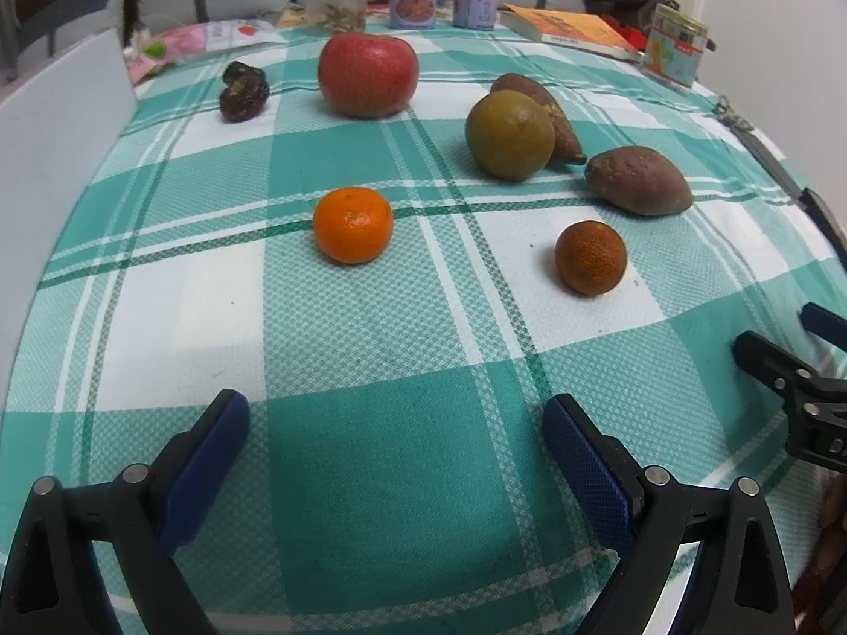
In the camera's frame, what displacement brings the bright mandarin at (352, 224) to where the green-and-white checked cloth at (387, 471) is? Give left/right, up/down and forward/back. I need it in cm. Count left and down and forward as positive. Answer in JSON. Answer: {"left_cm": -1.3, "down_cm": 7.8, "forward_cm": -3.7}
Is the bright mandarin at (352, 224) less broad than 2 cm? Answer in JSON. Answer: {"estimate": false}
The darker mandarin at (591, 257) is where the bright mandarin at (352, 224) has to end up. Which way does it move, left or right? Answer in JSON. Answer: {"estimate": "right"}
